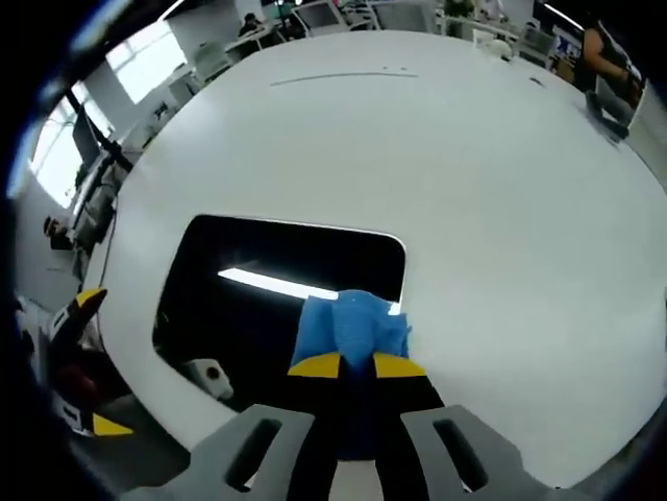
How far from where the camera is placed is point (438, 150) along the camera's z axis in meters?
0.190

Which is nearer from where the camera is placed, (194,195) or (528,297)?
(528,297)

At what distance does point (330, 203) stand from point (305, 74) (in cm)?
36.3

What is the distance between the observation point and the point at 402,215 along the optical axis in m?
0.167

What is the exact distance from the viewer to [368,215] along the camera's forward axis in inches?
6.73

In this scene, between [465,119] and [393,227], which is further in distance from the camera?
[465,119]

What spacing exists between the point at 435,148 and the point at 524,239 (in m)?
0.123

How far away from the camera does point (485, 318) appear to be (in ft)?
0.414

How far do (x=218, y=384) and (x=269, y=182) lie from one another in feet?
0.632

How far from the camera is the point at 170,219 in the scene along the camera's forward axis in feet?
0.716

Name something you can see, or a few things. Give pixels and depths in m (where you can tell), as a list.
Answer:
- dark rectangular mirror (271, 303)
- white round table (469, 188): 0.168 m
- blue cleaning cloth (349, 325): 0.110 m

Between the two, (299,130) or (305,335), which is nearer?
(305,335)

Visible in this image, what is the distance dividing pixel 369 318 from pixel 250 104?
1.356ft

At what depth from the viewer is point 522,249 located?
0.139m

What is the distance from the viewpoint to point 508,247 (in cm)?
14.2

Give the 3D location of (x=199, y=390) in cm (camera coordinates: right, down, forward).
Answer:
(-12.5, 11.5, 12.8)

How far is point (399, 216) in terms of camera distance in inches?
6.55

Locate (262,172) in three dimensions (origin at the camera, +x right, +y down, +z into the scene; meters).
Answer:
(-0.091, -0.089, 0.213)
